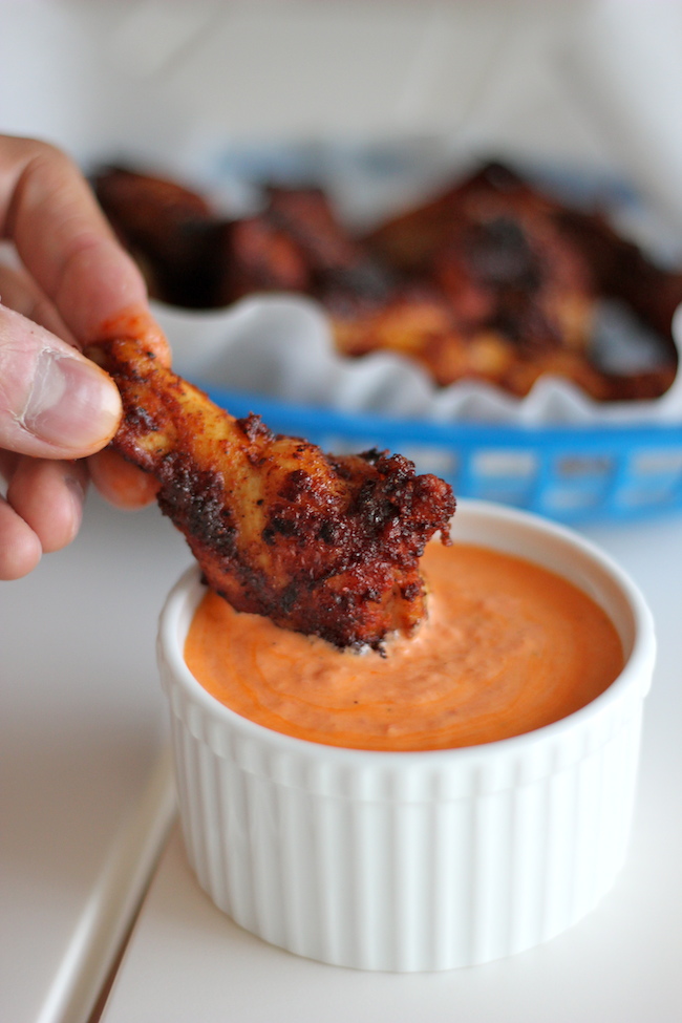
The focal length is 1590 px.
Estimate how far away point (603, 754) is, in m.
0.255
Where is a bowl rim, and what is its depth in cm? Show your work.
Location: (460, 754)
Opposite edges: (166, 687), (653, 641)
Apparent span = √((653 - 166)² + (687 - 641)²) = 489 px
Physical span ≈ 7.9 cm
Depth = focal length × physical span / apparent span = 1590 × 7.9 / 489 = 25.7 cm
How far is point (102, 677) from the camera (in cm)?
33.7
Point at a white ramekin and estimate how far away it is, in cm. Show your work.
Location: (414, 808)
Opposite edges: (192, 862), (637, 745)
Apparent span = √((637 - 192)² + (862 - 745)²) = 460 px
Physical span ≈ 7.3 cm
Depth = focal length × physical span / apparent span = 1590 × 7.3 / 460 = 25.2 cm
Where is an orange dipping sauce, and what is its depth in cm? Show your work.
Location: (427, 674)
Opposite edges: (197, 680), (619, 642)
Apparent span = √((619 - 197)² + (680 - 642)²) = 424 px
Physical span ≈ 7.1 cm
Depth = focal length × physical span / apparent span = 1590 × 7.1 / 424 = 26.6 cm
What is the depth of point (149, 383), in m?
0.280
